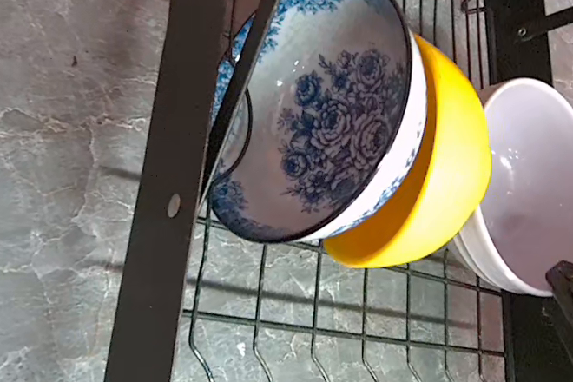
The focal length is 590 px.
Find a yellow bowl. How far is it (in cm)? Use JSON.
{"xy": [421, 216], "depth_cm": 26.4}
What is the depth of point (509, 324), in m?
0.394
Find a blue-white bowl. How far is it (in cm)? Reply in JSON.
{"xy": [328, 122], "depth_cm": 29.7}
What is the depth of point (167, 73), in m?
0.257
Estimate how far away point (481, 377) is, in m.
0.380
